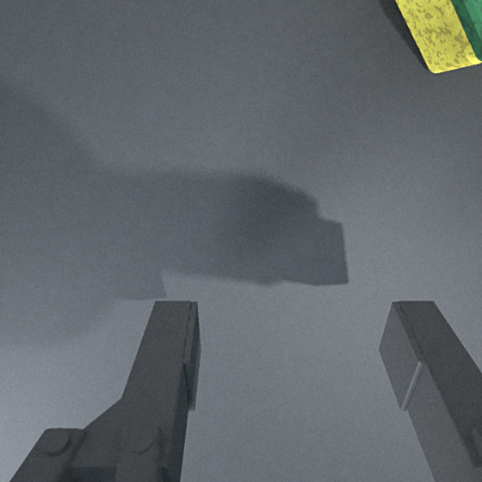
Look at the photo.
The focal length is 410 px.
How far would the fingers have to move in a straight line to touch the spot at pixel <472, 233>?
72 millimeters.
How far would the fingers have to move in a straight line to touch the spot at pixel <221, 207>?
41 millimeters.
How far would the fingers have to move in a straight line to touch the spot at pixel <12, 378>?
94 millimeters.
